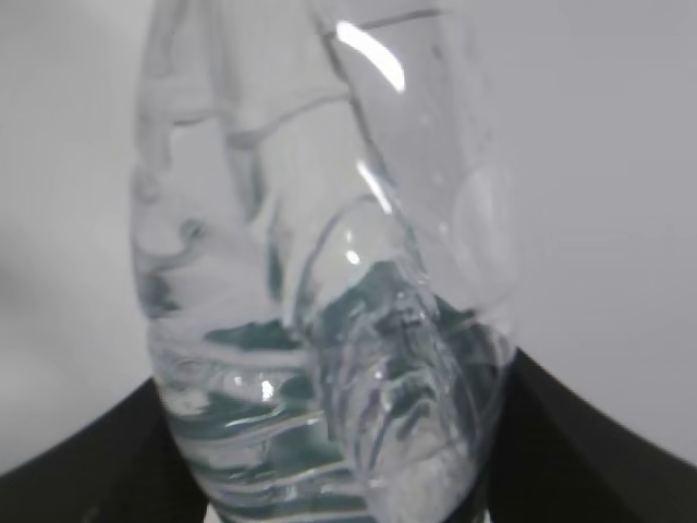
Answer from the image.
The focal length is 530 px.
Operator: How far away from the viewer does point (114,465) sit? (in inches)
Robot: approx. 2.7in
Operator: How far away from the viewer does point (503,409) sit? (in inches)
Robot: approx. 3.8in
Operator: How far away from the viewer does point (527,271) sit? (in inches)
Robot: approx. 13.7in
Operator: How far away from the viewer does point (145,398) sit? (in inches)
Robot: approx. 3.4in
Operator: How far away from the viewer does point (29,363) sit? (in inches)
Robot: approx. 7.9in
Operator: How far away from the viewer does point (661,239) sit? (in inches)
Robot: approx. 13.0in
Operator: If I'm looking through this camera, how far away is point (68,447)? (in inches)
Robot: approx. 2.9in
